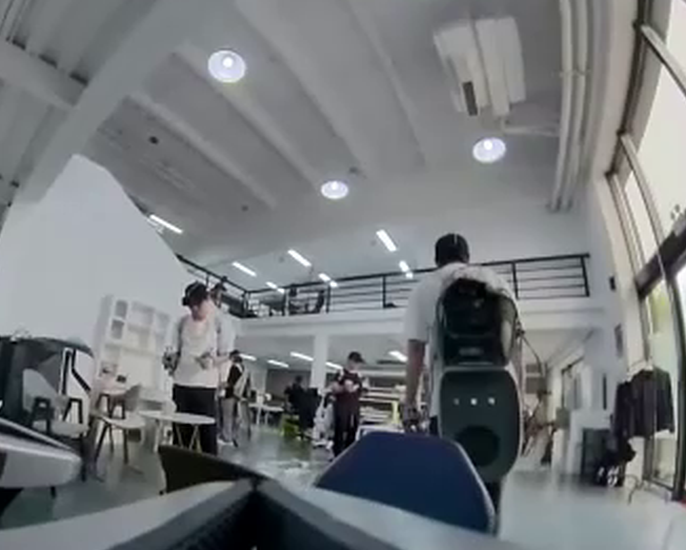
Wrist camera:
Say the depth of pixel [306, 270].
Depth: 858.9cm.

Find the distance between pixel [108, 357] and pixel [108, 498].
I'd say 236.9cm.

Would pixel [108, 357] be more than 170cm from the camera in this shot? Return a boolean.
True

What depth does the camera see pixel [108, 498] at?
I'd estimate 140.4cm.

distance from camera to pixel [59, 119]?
171.6cm from the camera.

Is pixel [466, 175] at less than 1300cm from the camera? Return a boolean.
True

